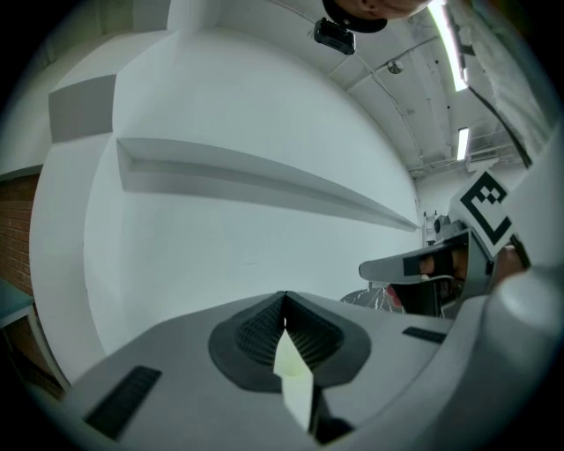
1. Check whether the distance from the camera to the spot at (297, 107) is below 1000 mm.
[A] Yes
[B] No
A
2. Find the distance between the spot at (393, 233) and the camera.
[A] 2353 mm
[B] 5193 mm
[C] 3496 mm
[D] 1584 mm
D
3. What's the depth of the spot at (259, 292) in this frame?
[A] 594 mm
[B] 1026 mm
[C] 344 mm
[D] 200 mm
A
